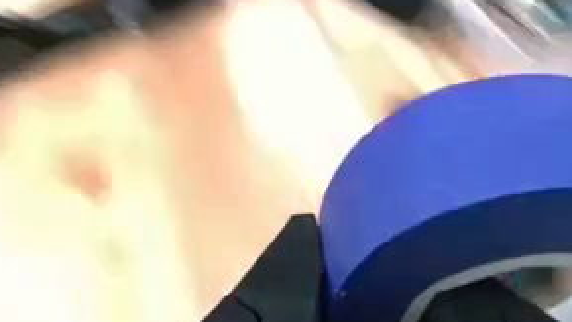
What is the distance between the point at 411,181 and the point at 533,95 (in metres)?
0.023

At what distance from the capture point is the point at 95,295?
52.3 centimetres

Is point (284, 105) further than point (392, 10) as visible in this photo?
Yes

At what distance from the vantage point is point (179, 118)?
2.032 ft

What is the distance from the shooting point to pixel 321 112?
0.583 metres

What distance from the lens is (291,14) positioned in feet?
2.206

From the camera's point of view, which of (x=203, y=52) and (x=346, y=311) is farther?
(x=203, y=52)

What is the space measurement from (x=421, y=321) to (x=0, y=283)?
54.5cm

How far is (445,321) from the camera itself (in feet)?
0.239

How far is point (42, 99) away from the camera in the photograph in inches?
26.96

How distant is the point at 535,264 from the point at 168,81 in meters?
0.606

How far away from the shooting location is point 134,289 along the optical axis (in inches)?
20.42

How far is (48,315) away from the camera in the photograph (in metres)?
0.522

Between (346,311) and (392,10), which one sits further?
(392,10)

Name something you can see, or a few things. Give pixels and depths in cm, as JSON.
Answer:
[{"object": "purple-blue tape roll", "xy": [557, 248], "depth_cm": 7.5}]

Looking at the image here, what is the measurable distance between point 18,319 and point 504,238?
52.8 cm

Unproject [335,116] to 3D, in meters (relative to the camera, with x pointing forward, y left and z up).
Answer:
(0.576, -0.045, 0.040)

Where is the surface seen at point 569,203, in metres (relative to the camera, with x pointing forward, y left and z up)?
(0.071, -0.032, -0.005)
